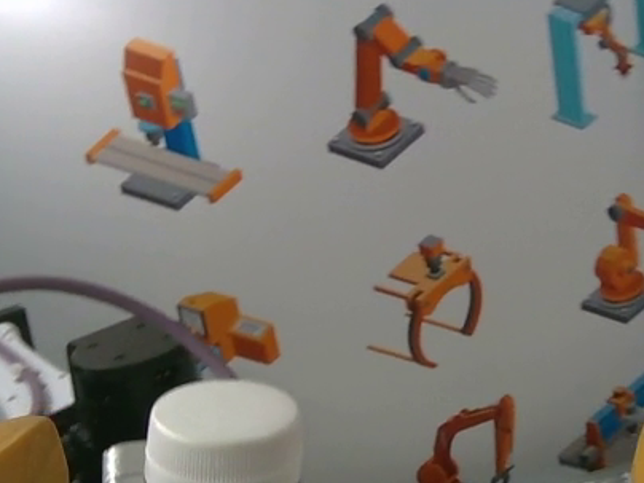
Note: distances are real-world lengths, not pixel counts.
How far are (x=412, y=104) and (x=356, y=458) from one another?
496mm

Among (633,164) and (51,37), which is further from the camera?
(633,164)

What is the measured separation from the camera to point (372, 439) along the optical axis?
35.08 inches

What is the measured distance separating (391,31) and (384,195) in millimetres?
207

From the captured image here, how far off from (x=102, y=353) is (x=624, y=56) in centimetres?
75.5

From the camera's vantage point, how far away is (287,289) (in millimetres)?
834

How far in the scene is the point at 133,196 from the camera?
790mm

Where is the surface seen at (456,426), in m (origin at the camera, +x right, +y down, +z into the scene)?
(0.192, 0.263, 0.898)

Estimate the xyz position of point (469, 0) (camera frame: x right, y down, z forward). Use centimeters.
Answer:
(18.4, -30.1, 76.6)

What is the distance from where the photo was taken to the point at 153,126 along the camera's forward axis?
0.77 metres

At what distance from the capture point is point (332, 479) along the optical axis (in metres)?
0.90

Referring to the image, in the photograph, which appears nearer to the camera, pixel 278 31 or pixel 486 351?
pixel 278 31

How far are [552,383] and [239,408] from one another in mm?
754

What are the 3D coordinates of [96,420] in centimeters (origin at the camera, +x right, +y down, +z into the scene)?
(-10.5, 8.3, 29.9)

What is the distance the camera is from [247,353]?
0.85 meters

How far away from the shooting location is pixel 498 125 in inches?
31.66

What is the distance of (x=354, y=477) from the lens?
90.2 centimetres

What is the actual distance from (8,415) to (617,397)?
811mm

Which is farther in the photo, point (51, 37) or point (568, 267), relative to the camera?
point (568, 267)

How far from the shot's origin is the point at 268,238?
0.82 metres

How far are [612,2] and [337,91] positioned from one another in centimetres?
37.3
